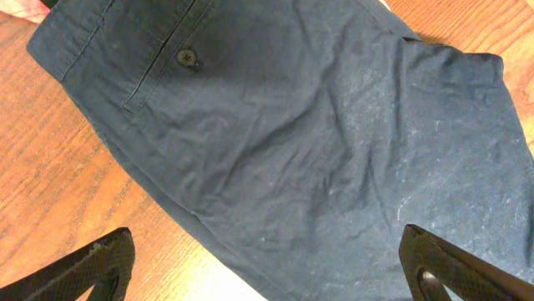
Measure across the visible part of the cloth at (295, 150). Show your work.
Actual size ≈ 39.7 cm
Endpoints: (110, 150), (527, 150)
Size in the image = 527 - 110 = 417 px
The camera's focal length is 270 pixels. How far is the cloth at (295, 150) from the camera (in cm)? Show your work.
Distance from the camera = focal length * actual size / size in the image = 270 * 39.7 / 417 = 25.7 cm
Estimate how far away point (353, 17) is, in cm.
23.9
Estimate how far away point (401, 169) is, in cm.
25.2
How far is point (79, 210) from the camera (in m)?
0.253
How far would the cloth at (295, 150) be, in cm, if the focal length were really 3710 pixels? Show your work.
Distance from the camera = focal length * actual size / size in the image = 3710 * 39.7 / 417 = 353.2 cm
